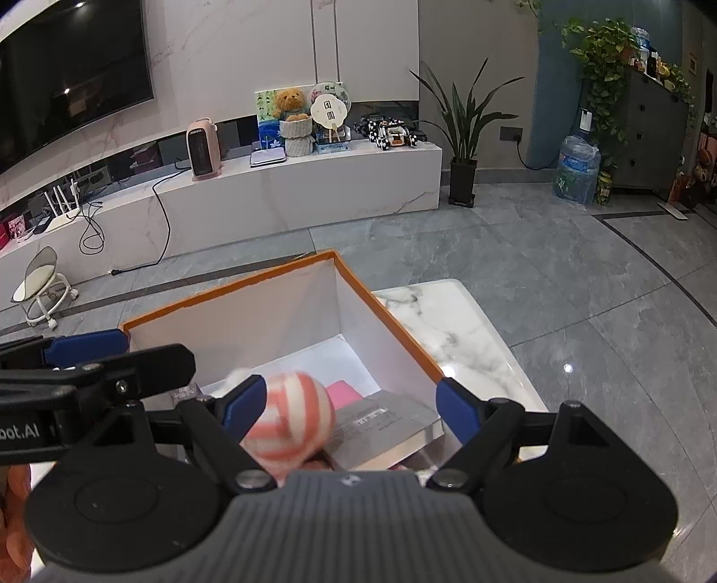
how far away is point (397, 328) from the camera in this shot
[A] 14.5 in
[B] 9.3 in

B

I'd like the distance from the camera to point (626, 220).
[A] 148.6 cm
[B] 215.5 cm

A

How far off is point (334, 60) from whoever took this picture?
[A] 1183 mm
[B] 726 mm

A

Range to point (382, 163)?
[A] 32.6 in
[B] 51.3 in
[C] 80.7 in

B

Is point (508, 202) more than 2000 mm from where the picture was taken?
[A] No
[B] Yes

A

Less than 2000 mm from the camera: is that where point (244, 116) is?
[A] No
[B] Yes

B

